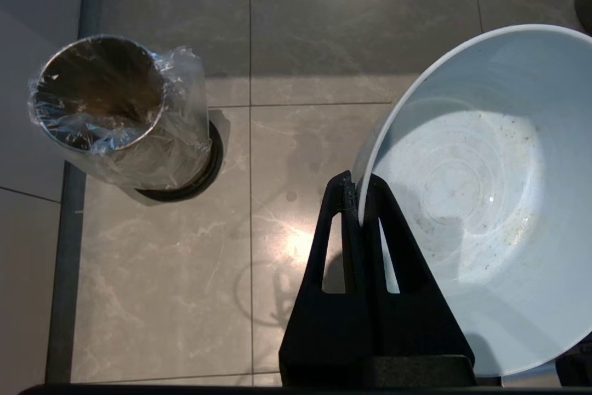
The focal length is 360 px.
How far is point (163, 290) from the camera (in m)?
0.759
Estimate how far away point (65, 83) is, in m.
0.552
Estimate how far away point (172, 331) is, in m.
0.746
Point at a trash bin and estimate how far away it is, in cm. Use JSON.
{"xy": [117, 102], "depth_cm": 63.8}
